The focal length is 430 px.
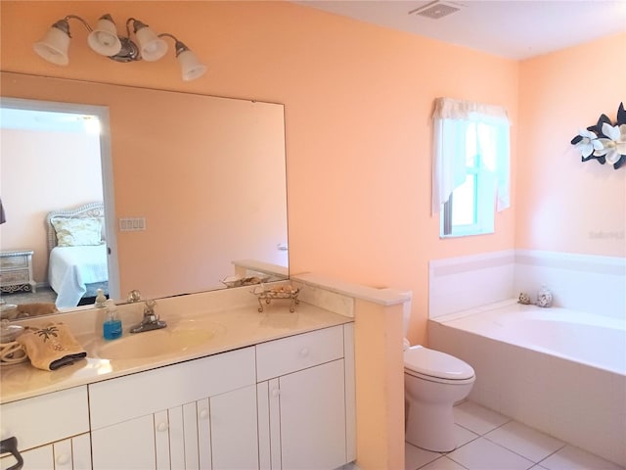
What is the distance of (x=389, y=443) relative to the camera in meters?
1.86

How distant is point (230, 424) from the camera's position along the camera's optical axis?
1628mm

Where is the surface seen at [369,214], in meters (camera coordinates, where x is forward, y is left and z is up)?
(2.66, -0.35, 0.12)

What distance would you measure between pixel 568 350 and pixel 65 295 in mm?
3118

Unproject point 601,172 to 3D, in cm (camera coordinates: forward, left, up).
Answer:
(298, -200, 43)

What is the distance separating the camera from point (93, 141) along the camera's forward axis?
1.79m

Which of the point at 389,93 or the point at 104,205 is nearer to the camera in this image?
the point at 104,205

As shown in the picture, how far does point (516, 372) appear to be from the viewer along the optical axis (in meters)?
2.60

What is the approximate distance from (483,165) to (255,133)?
76.4 inches

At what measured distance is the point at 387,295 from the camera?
6.23 ft

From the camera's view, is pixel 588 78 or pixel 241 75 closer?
pixel 241 75

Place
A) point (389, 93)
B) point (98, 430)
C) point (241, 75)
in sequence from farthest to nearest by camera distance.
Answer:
point (389, 93) > point (241, 75) > point (98, 430)

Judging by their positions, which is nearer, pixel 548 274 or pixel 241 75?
pixel 241 75

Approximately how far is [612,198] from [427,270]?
1.35 metres

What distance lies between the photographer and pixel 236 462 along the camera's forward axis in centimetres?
165

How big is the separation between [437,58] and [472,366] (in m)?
2.08

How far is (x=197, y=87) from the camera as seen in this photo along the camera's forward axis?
2012mm

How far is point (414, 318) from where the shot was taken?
2967 mm

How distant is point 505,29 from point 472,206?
1296mm

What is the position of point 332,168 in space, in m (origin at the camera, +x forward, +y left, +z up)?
(2.47, -0.11, 0.38)

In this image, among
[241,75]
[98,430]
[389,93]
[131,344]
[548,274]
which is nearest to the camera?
[98,430]

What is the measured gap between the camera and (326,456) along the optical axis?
1887 millimetres

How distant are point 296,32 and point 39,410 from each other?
2020 millimetres
